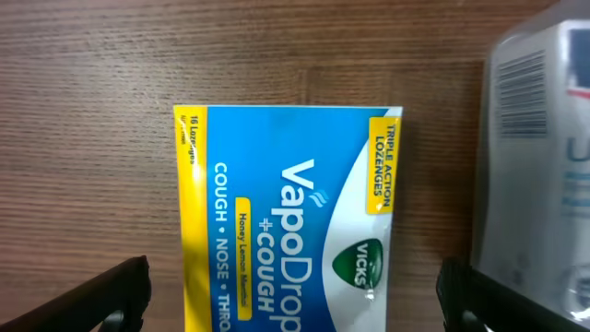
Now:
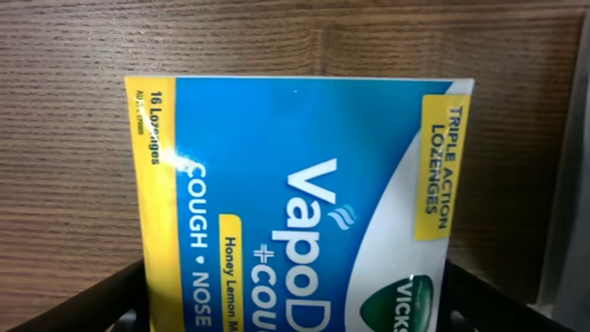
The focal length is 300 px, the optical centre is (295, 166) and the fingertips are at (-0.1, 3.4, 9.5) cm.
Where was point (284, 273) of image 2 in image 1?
[279, 238]
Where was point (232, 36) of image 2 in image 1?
[241, 74]
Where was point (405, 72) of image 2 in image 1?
[365, 99]
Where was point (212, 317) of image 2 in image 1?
[229, 272]
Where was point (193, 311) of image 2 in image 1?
[215, 267]
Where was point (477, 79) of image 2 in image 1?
[417, 105]
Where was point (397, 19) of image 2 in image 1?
[359, 63]
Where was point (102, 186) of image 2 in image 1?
[141, 185]
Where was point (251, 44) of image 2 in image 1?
[255, 80]
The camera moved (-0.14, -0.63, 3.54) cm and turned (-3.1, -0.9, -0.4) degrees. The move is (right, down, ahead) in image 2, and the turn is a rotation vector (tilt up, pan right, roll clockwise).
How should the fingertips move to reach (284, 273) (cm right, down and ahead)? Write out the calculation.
In image 1: (279, 238)
Lens distortion: small
With the camera's turn undone = (279, 238) rotated by (3.1, 0.9, 0.4) degrees = (283, 221)
Shift in y = 221 - 273 = -52 px
Pixels from centre = 221 - 166 = 55 px
Depth = (focal length × move down - pixels from centre × move ahead) / shift = (300 × (-0.63) - 55 × 3.54) / (-52) = (-189 - 194.7) / (-52) = -383.7 / (-52) = 7.4 cm
Right of the camera = (x - centre x) × depth / focal length = (284 - 295) × 7.4 / 300 = -0.3 cm
Down from the camera = (y - centre y) × depth / focal length = (273 - 166) × 7.4 / 300 = 2.6 cm
From the fingertips = (right, down, depth) - fingertips = (-0.3, 2.6, 7.4) - (-0.1, 3.4, 9.5) = (-0.2, -0.8, -2.1) cm
If I closed now, would that point be between the fingertips? maybe
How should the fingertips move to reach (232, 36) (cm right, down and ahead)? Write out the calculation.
In image 1: (241, 74)
Lens distortion: small
With the camera's turn undone = (241, 74) rotated by (3.1, 0.9, 0.4) degrees = (246, 56)
Shift in y = 56 - 36 = 20 px
Pixels from centre = 56 - 166 = -110 px
Depth = (focal length × move down - pixels from centre × move ahead) / shift = (300 × (-0.63) - (-110) × 3.54) / 20 = (-189 - (-389.4)) / 20 = 200.4 / 20 = 10.0 cm
Right of the camera = (x - centre x) × depth / focal length = (232 - 295) × 10.0 / 300 = -2.1 cm
Down from the camera = (y - centre y) × depth / focal length = (36 - 166) × 10.0 / 300 = -4.3 cm
From the fingertips = (right, down, depth) - fingertips = (-2.1, -4.3, 10.0) - (-0.1, 3.4, 9.5) = (-2.0, -7.7, 0.5) cm
If I closed now, would that point be between the fingertips? no
